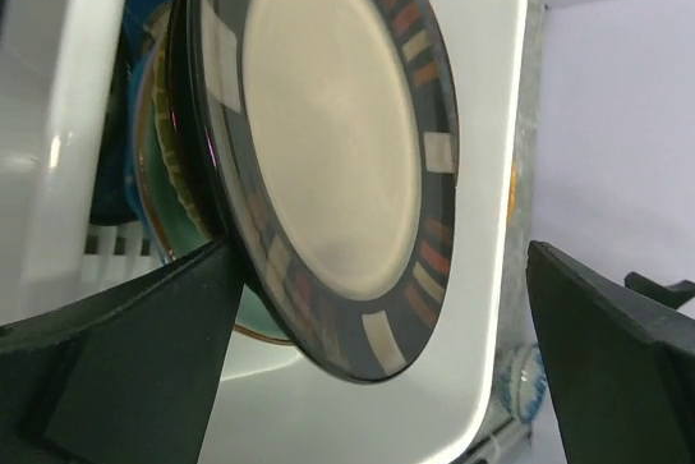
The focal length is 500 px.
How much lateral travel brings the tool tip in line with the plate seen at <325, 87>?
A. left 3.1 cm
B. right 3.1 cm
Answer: A
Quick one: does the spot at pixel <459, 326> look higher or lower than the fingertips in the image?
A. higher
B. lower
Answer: B
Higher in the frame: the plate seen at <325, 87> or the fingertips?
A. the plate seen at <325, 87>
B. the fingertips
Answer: A
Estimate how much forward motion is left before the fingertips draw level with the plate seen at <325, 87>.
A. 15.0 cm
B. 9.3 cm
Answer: B
